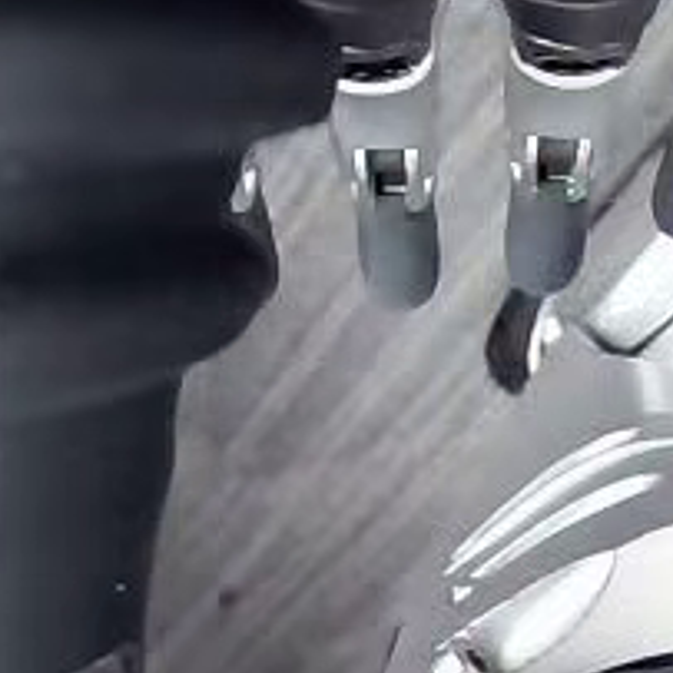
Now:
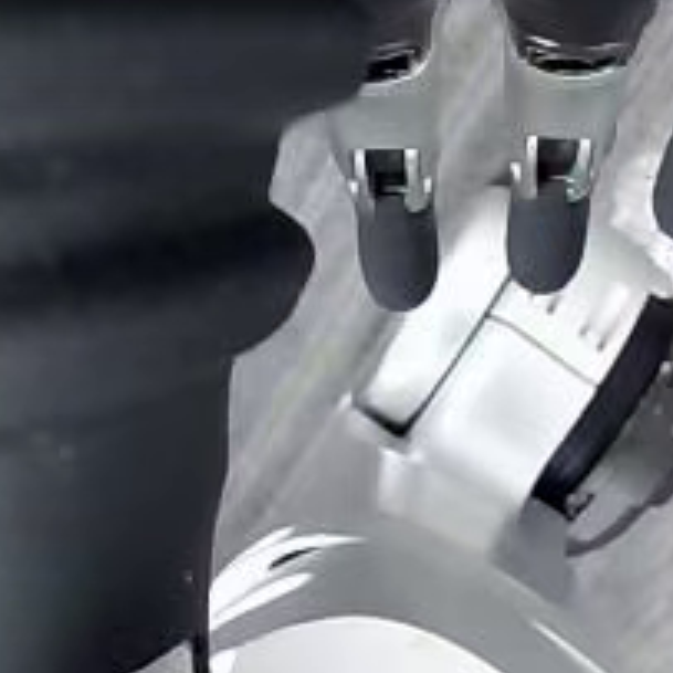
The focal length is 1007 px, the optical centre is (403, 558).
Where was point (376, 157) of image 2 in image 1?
on the gripper
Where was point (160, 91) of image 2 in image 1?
on the gripper
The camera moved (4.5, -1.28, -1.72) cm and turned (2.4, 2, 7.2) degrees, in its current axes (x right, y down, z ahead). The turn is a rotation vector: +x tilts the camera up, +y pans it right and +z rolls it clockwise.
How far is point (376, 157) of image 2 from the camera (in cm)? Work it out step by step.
Match in image 1: it moves with the camera, so can't triangulate
Depth by eye ~ 14.9 cm
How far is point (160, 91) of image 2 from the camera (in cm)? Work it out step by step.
Match in image 1: it moves with the camera, so can't triangulate
Depth by eye ~ 4.8 cm
